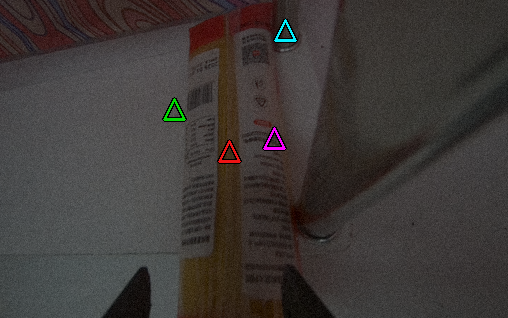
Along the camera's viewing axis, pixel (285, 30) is 22 cm out.
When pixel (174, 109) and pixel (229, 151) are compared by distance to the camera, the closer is pixel (229, 151).
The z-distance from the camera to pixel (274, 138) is 17 cm.
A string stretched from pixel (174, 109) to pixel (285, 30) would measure 12 cm.
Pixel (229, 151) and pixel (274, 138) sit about 3 cm from each other.
